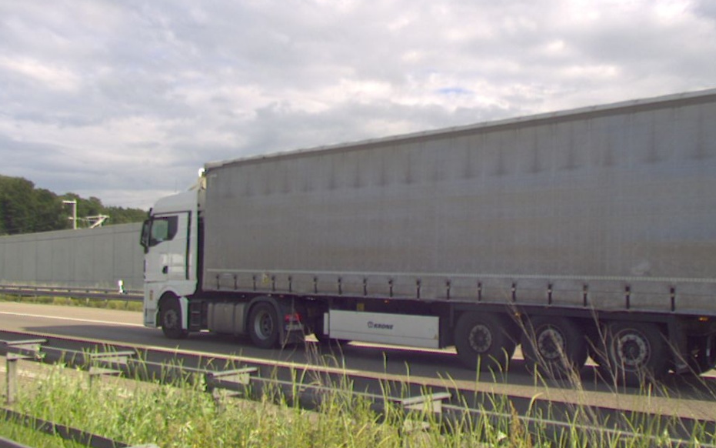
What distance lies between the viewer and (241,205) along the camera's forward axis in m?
17.1

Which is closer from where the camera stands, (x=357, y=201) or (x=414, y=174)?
(x=414, y=174)

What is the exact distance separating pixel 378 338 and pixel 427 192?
3.32 metres

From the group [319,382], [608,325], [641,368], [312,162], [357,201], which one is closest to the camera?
[608,325]

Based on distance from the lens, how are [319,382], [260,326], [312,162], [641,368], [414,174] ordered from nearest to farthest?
1. [319,382]
2. [641,368]
3. [414,174]
4. [312,162]
5. [260,326]

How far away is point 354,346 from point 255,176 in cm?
476

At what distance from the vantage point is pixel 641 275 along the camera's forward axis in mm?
10419

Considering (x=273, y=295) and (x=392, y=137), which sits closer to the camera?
(x=392, y=137)

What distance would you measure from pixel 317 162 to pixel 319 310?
285 cm

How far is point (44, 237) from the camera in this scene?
5468cm

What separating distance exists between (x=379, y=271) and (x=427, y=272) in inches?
42.6

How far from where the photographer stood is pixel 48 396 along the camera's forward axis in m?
9.62

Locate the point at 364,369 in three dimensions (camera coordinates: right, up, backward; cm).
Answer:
(12, -241, -1307)

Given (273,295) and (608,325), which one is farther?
(273,295)

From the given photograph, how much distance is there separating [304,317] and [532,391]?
5.88 metres

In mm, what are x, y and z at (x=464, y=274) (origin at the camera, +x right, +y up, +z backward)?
(1753, -801, -12558)

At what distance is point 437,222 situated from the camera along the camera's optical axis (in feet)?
42.5

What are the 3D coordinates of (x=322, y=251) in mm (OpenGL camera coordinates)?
(-674, -516, -14932)

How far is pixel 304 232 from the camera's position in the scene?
15.3 metres

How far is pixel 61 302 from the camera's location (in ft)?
143

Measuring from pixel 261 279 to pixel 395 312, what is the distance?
3.64 m

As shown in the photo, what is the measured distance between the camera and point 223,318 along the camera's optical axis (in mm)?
17182

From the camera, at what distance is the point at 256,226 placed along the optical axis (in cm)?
1679
